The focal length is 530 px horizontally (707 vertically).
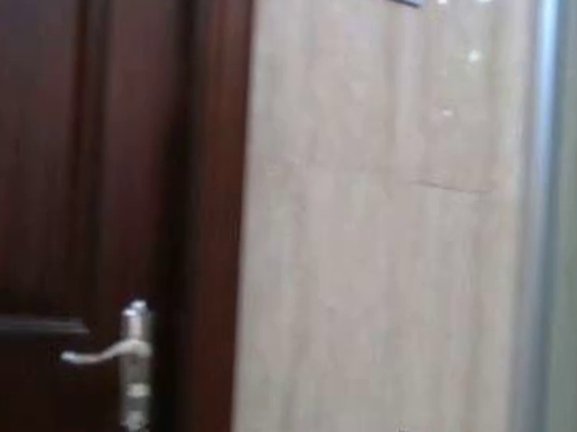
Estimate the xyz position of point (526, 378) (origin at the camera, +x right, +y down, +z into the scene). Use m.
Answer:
(0.372, 0.192, 0.832)

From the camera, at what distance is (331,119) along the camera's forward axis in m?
0.752

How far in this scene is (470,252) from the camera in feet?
2.730

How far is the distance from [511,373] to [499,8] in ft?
1.439

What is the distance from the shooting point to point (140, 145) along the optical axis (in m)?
0.732

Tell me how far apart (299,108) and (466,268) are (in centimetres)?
32.8

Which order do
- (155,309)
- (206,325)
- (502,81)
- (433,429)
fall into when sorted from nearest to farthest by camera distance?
(206,325), (155,309), (433,429), (502,81)

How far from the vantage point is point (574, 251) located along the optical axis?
2.988ft

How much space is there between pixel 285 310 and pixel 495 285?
361 millimetres

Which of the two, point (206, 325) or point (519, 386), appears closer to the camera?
point (206, 325)

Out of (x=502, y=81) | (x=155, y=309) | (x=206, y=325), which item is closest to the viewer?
(x=206, y=325)

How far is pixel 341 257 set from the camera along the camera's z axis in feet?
2.449

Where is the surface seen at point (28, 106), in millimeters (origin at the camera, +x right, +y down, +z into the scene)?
(-350, -110, 683)

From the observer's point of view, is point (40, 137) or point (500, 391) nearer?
point (40, 137)

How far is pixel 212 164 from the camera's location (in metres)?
0.670

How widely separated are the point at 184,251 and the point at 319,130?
226 mm

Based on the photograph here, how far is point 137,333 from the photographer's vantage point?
2.333 ft

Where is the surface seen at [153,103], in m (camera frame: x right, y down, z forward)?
(-0.193, -0.120, 0.742)

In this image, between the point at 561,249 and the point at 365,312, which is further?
the point at 561,249

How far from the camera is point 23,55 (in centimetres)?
68.6

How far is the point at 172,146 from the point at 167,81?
0.071 meters

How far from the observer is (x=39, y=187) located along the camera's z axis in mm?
682

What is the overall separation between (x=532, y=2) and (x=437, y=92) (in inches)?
8.90
